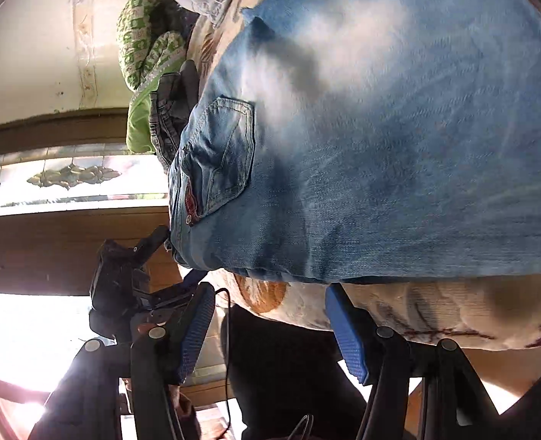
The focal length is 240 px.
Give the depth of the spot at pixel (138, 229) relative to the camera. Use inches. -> It's about 40.0 in away.
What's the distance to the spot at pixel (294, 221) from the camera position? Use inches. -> It's 6.0 in away.
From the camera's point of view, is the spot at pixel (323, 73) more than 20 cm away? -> No.
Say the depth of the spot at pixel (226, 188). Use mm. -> Somewhere near 201 mm.
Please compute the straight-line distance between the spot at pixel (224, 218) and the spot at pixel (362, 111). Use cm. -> Somewhere around 14.1 cm.
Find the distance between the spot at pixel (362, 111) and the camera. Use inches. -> That's 4.0 in.
